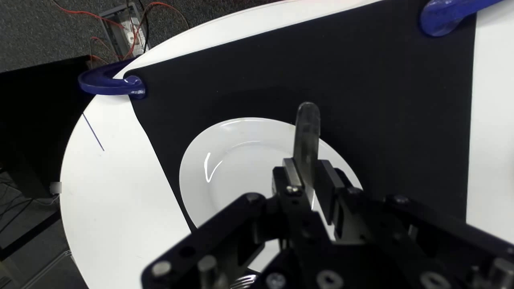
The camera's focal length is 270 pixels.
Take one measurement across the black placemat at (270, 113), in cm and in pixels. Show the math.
Real span ≈ 37.6 cm
Edge pixels: (138, 118), (470, 107)
Span in the image = √((470 − 138)² + (118 − 107)²) = 332 px
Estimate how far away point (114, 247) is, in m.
0.574
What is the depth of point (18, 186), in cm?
117.9
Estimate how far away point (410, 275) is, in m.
0.072
